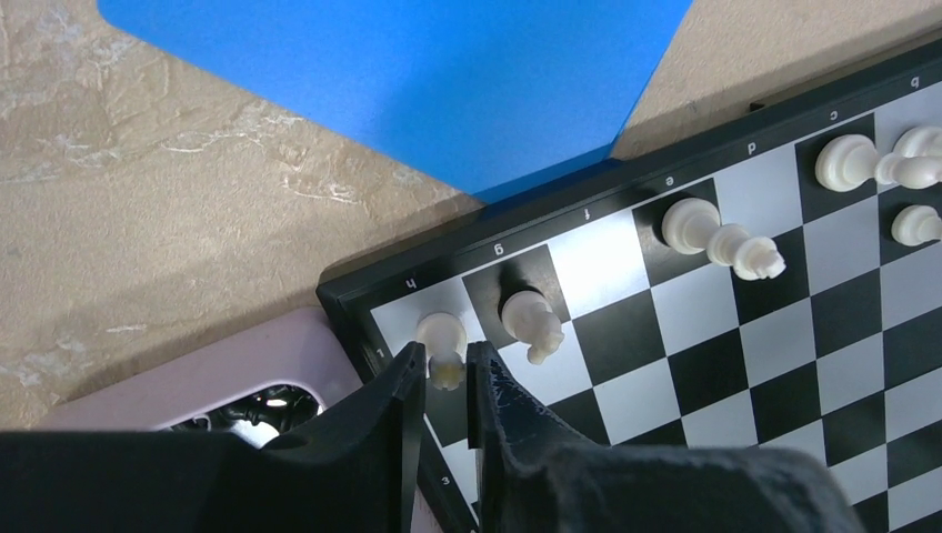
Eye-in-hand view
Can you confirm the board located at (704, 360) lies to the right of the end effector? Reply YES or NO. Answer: YES
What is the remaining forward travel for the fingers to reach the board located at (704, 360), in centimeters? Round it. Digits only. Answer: 2
